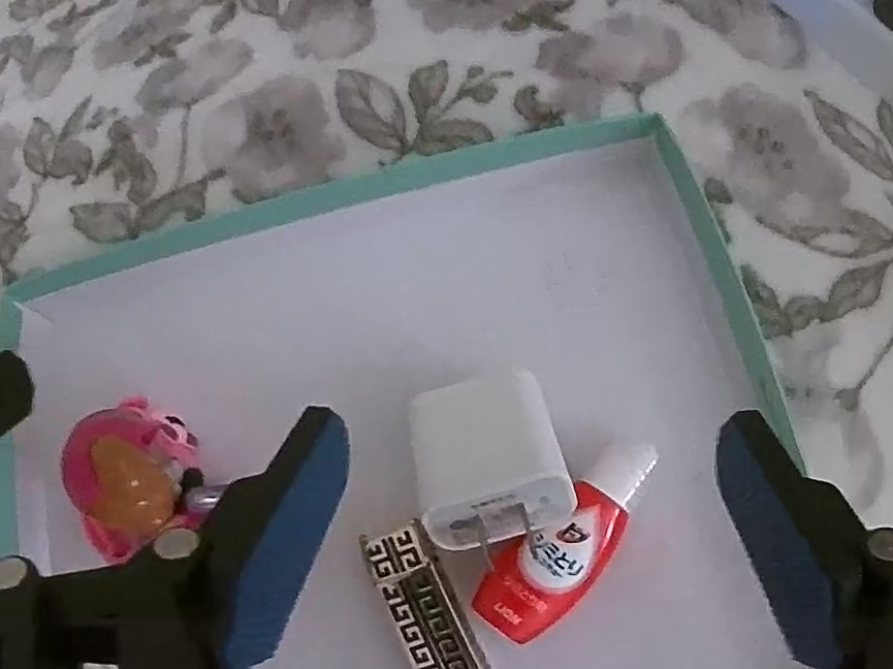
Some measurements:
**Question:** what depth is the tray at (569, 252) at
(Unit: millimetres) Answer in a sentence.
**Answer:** The distance from the camera to the tray at (569, 252) is 231 mm.

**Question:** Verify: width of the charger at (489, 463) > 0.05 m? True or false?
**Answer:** False

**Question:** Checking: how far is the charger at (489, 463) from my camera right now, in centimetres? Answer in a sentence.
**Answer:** The depth of the charger at (489, 463) is 16.2 cm.

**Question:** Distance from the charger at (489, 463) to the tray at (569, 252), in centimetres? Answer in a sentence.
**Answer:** The direct distance between the tray at (569, 252) and the charger at (489, 463) works out to 9.2 cm.

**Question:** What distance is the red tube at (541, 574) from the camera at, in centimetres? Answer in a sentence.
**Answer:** The estimated depth of the red tube at (541, 574) from the camera is 16.4 cm.

